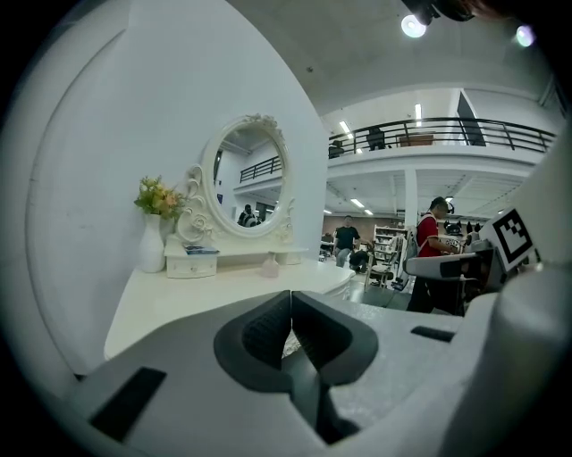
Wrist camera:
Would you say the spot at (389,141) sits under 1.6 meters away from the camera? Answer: Nope
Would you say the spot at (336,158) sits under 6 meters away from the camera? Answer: Yep
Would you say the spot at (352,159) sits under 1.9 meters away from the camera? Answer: Nope
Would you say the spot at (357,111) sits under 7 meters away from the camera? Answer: Yep
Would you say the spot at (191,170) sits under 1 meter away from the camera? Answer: Yep
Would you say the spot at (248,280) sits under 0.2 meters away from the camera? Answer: Nope
